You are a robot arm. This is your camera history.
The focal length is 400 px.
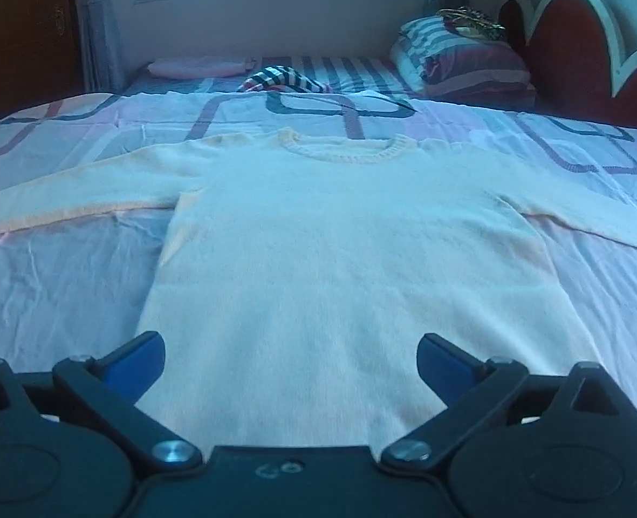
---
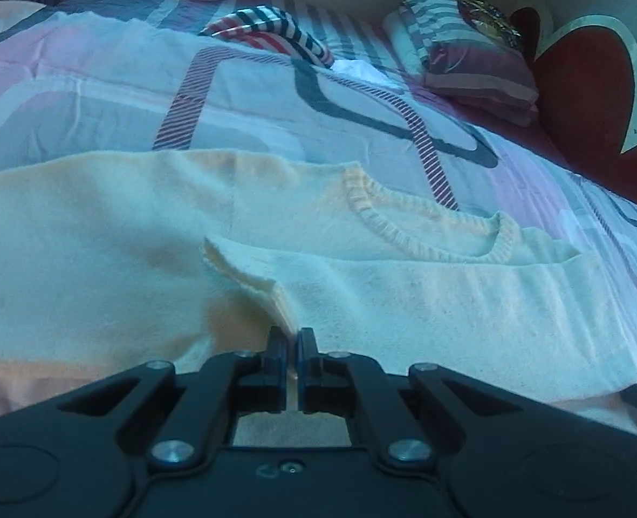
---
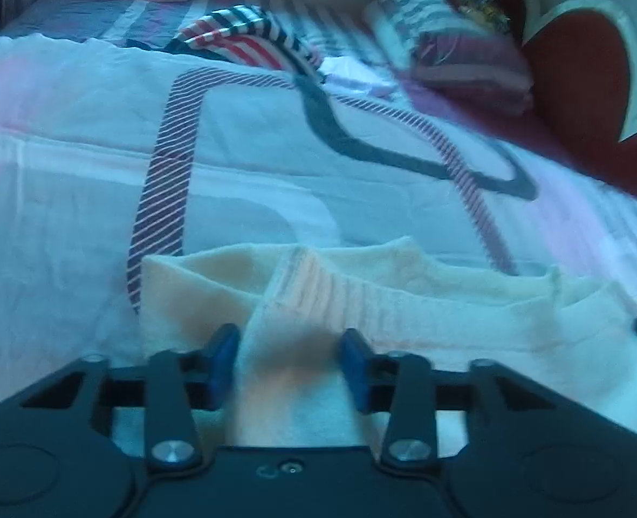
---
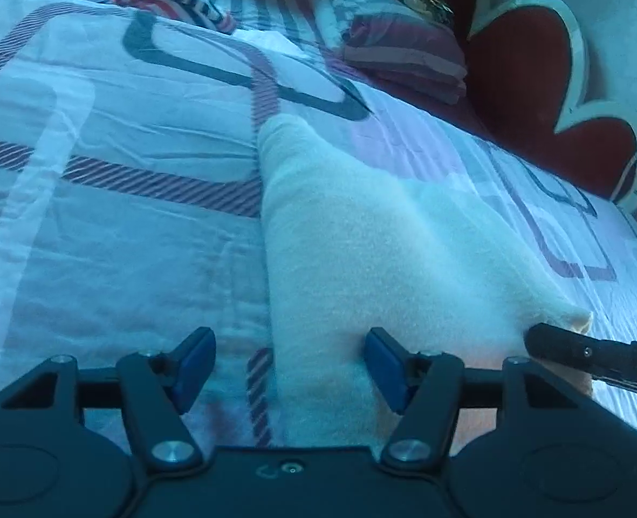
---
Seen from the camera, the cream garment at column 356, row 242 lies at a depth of 18cm.
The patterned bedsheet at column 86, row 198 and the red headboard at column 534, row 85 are 151cm apart.
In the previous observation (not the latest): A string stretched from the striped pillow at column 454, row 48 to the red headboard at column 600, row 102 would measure 59cm.
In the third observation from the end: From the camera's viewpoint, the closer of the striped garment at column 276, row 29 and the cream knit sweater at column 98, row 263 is the cream knit sweater.
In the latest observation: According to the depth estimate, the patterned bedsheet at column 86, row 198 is 19cm from the camera.
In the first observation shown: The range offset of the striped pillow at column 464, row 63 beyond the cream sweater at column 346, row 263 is 106cm.
